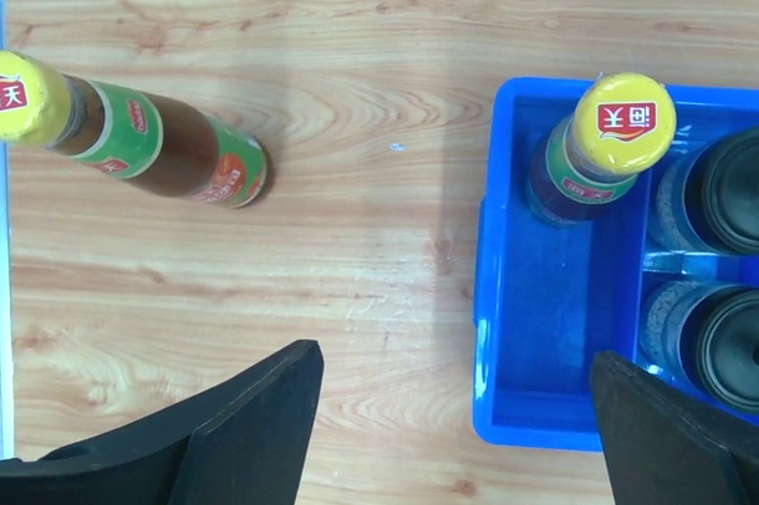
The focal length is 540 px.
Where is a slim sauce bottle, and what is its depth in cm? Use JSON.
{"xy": [133, 133], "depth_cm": 23.5}
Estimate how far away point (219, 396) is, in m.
0.10
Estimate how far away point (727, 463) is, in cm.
7.3
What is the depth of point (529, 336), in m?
0.38
